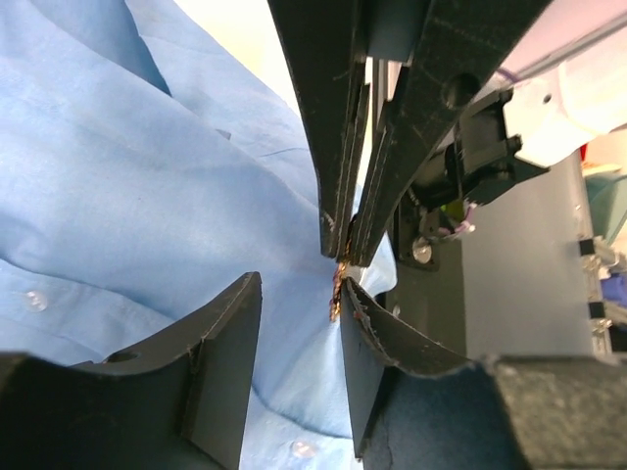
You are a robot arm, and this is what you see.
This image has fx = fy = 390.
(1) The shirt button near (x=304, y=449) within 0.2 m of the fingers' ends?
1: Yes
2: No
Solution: 1
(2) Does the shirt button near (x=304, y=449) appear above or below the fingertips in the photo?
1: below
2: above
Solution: 1
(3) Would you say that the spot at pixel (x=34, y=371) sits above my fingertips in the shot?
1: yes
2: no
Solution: 2
